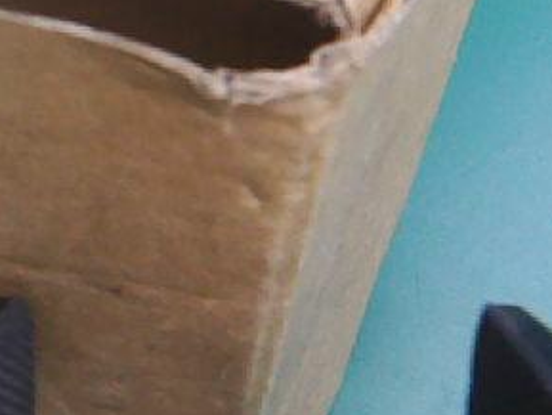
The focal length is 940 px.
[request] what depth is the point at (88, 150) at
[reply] Around 104 millimeters.
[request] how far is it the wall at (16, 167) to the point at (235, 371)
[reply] That's roughly 38 millimeters.
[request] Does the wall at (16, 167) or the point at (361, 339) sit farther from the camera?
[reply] I think the point at (361, 339).
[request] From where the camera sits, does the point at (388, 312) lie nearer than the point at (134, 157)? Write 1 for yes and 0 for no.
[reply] 0
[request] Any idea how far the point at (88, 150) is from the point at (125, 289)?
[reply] Estimated: 20 millimeters.
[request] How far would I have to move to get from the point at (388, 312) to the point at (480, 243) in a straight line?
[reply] Estimated: 39 millimeters.
